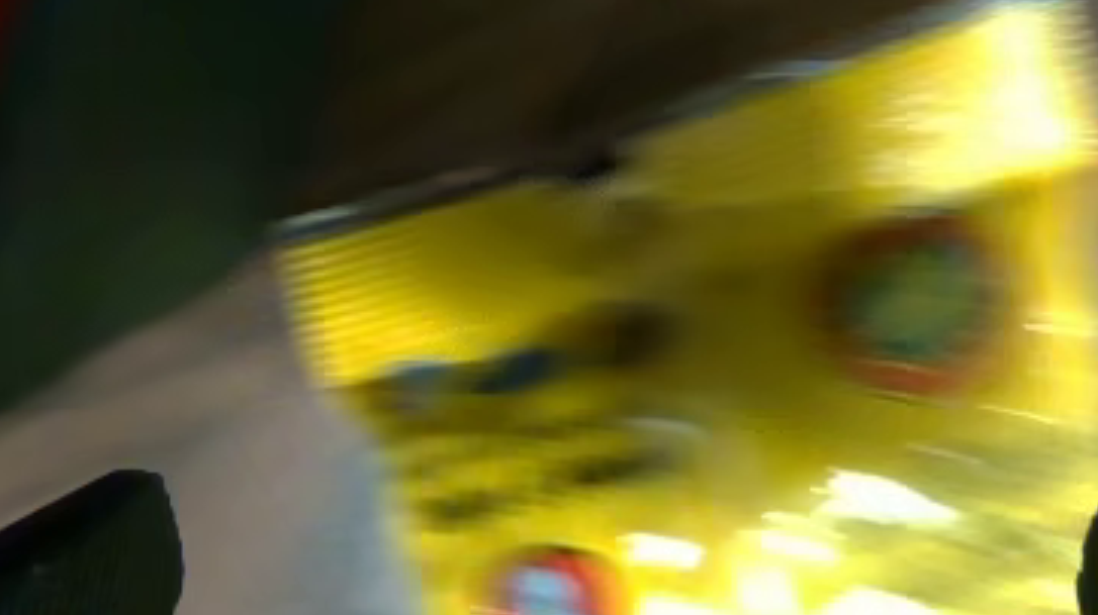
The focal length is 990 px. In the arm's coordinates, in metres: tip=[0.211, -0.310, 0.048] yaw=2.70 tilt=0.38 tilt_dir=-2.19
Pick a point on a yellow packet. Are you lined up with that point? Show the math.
Yellow packet: pixel (726, 371)
Going straight down, the gripper lands at: (597, 421)
Error right in the image ≈ 0.017 m
Error up in the image ≈ 0.007 m
Image right, in the arm's axes = (cos(yaw), sin(yaw)) = (cos(2.70), sin(2.70)) = (-0.904, 0.427)
Image up, in the arm's axes = (-sin(yaw), cos(yaw)) = (-0.427, -0.904)
Move = error right × image right + error up × image up = 0.017 × (-0.904, 0.427) + 0.007 × (-0.427, -0.904) = (-0.018, 0.001) m
New position = tip + move = (0.211, -0.310) + (-0.018, 0.001) = (0.193, -0.309) m
Distance to move = √((-0.018)² + 0.001²) = 0.018 m
Lined up (within 0.02 m)? 0.018 < 0.02, so yes
